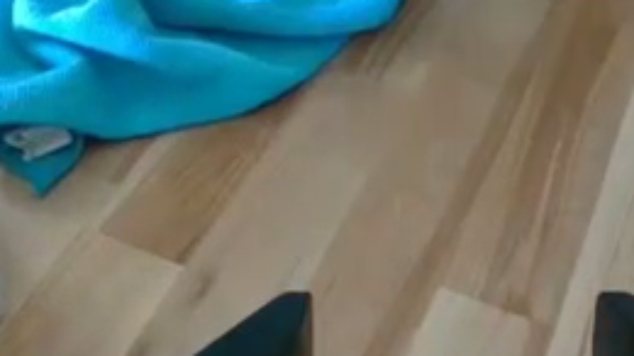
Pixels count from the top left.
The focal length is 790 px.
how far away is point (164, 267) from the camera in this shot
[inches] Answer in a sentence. Point (164, 267) appears at a camera distance of 11.7 in.
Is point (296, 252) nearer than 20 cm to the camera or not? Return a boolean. false
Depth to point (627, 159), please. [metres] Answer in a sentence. From where the picture was taken, point (627, 159) is about 0.320 m away.
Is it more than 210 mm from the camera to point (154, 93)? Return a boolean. true
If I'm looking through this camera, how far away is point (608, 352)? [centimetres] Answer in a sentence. The estimated depth of point (608, 352) from the camera is 9.8 cm.
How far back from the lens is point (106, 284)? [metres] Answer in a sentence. The camera is separated from point (106, 284) by 0.295 m.
